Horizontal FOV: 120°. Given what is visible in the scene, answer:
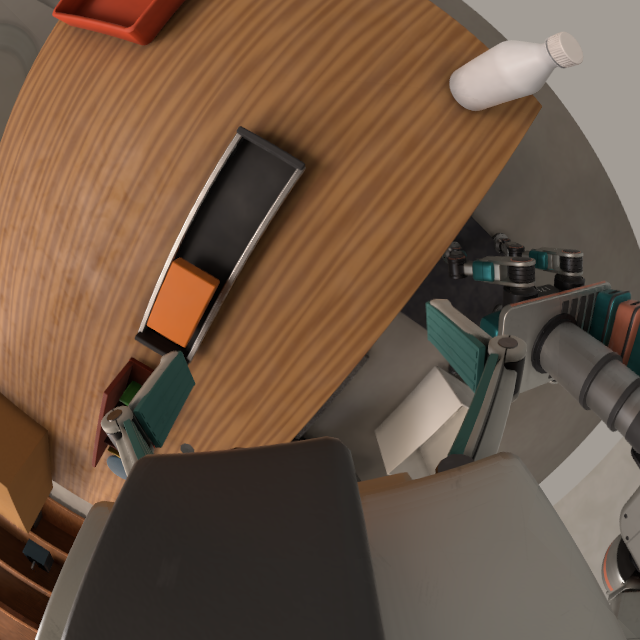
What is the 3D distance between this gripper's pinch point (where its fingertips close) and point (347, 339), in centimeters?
23.2

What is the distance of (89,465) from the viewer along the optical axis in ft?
1.62

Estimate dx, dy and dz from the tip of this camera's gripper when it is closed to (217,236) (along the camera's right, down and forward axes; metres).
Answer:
(-0.108, -0.110, 0.154)

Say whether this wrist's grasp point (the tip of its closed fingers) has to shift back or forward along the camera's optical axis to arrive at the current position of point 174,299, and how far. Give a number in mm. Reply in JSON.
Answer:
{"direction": "forward", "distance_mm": 141}

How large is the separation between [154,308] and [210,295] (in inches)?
2.87

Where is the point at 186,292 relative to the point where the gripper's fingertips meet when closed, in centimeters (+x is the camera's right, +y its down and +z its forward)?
(-13.7, -4.5, 13.9)

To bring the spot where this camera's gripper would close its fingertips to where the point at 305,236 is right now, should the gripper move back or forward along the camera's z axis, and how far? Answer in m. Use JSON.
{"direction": "forward", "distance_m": 0.169}

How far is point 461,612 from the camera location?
0.077ft

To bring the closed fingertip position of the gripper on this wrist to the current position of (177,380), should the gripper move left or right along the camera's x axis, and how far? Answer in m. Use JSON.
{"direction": "left", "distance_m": 0.070}

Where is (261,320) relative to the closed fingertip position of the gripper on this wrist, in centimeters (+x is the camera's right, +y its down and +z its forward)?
(-6.5, -1.4, 20.8)

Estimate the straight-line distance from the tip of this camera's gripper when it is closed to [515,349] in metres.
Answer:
0.11

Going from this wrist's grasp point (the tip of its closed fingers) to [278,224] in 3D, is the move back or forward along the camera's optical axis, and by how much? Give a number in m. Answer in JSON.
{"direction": "forward", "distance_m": 0.162}

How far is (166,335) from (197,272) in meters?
0.09

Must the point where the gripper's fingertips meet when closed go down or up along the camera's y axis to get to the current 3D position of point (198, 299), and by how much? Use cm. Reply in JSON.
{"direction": "up", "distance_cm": 3.7}

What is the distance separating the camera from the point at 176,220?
321mm

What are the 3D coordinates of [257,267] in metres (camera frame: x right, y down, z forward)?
(-0.074, -0.062, 0.352)

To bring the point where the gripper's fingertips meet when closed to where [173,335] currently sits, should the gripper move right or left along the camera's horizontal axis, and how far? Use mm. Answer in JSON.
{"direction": "left", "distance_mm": 163}

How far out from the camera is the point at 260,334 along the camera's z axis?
38.8cm

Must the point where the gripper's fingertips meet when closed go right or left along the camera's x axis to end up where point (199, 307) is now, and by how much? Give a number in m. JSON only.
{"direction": "left", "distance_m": 0.124}

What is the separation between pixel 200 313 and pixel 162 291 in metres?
0.05
